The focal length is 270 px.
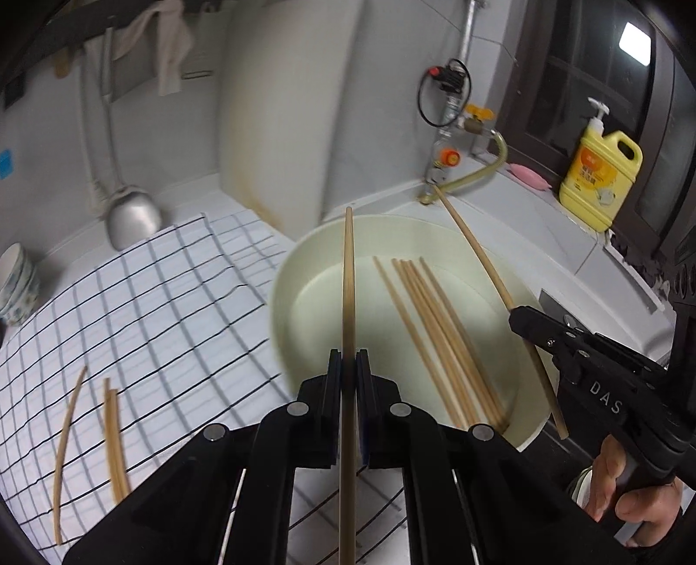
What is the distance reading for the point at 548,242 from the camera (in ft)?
1.400

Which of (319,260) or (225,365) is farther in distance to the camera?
(319,260)

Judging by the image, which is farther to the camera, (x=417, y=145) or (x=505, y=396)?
(x=417, y=145)

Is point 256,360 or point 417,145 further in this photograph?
point 417,145

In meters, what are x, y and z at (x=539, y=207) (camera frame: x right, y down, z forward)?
(0.376, -0.151, 0.413)

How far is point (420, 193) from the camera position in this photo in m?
0.549

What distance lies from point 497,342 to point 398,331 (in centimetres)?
12.9

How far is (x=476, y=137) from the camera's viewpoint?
446mm

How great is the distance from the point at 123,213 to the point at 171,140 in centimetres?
16.3

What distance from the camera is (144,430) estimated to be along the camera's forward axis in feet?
0.550

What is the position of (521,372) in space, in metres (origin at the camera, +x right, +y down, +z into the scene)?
(0.198, 0.101, 0.246)

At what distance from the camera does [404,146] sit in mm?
430

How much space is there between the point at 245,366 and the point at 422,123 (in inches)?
19.04

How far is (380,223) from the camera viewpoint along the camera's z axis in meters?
0.325

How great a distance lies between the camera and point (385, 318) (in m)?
0.286

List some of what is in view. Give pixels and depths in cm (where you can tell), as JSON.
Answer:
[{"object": "pink soap dish", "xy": [529, 175], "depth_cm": 42.6}, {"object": "yellow detergent bottle", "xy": [601, 173]}, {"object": "metal ladle", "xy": [132, 219], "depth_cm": 29.5}, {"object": "yellow hose", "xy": [475, 173], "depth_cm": 44.1}, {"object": "dark grid", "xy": [143, 304], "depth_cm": 26.4}, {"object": "cream basin", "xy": [287, 278], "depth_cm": 25.0}]

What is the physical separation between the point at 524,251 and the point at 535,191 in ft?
0.419

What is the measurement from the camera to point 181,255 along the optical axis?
0.324 metres
